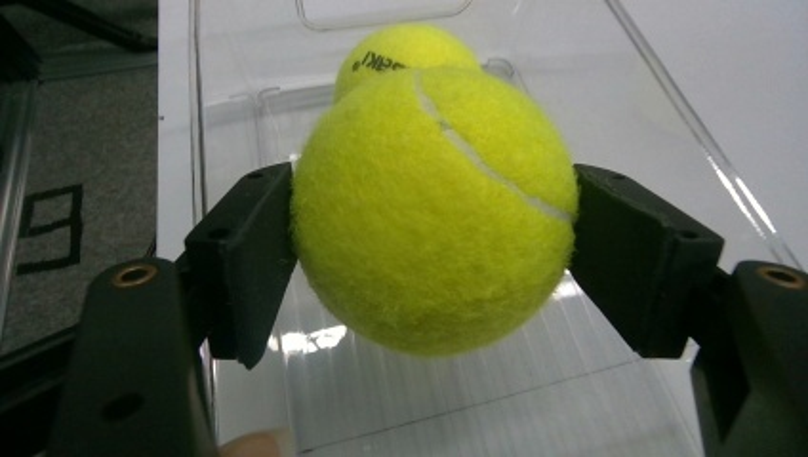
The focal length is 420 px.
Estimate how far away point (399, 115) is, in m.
0.084
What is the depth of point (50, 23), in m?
1.167
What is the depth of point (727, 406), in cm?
6.8
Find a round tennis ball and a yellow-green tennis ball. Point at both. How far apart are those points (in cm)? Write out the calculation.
Round tennis ball: at (408, 44), depth: about 15.5 cm
Yellow-green tennis ball: at (435, 197), depth: about 8.1 cm
Difference in the image plane: about 6.3 cm
Depth difference = 15.5 - 8.1 = 7.4 cm
Total distance = sqrt(difference in the image plane^2 + depth difference^2) = sqrt(6.3^2 + 7.4^2) = 9.7 cm
